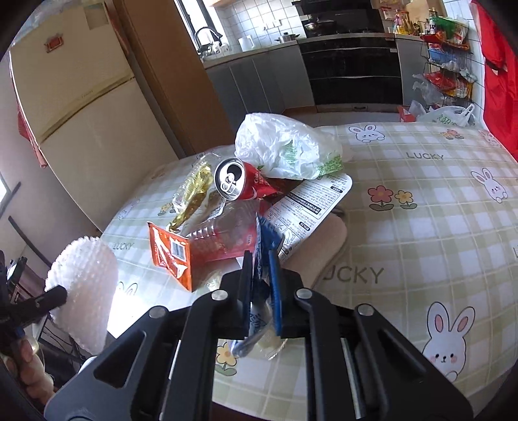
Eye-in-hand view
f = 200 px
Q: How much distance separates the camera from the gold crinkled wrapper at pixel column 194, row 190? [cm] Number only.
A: 27.8
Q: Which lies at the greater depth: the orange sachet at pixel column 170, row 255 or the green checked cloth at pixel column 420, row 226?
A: orange sachet
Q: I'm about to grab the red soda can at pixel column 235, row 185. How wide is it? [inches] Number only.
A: 2.7
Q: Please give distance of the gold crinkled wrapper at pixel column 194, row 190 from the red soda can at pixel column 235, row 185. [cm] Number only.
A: 7.4
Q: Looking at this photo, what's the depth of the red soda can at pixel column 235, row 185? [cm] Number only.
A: 24.3
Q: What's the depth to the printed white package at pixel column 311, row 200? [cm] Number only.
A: 23.6
